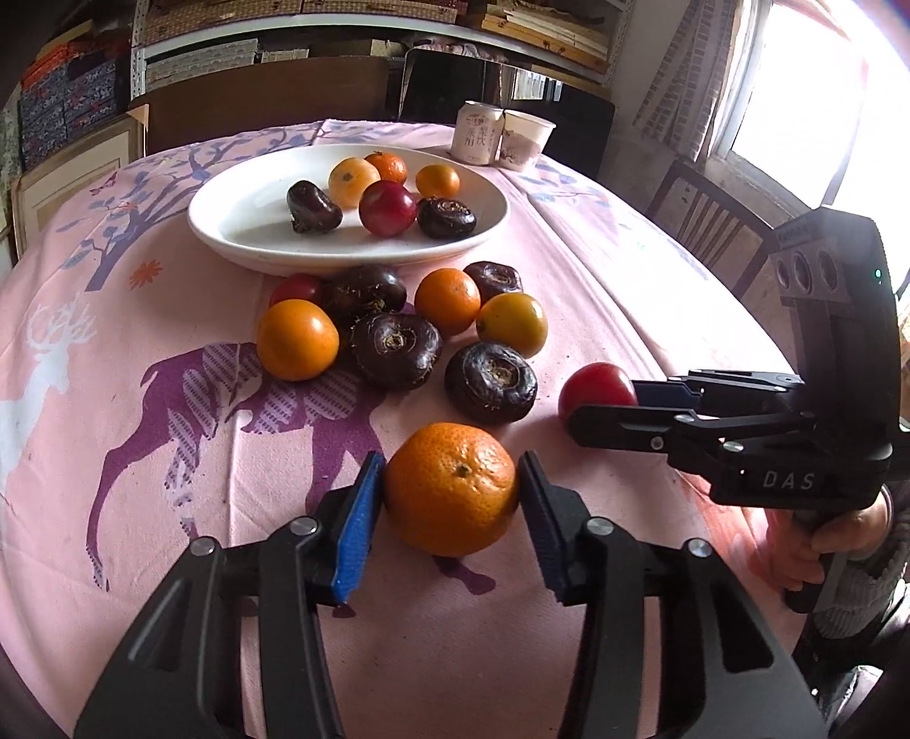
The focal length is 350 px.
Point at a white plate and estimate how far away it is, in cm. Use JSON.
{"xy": [242, 214], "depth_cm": 22.7}
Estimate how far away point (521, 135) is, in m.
0.389
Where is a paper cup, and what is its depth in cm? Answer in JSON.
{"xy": [526, 134], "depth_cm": 38.6}
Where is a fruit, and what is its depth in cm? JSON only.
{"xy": [450, 491], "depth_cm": 9.7}
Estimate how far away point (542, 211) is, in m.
0.344
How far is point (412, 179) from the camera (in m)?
0.318
